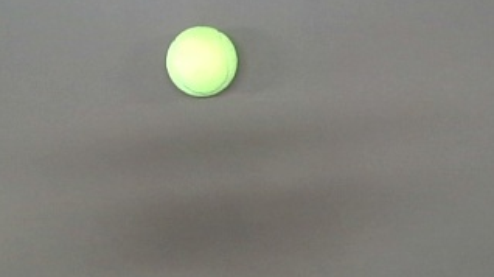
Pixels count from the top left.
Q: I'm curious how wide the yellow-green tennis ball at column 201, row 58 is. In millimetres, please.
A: Around 64 mm.
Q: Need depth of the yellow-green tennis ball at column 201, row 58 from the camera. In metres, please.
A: Around 0.54 m.
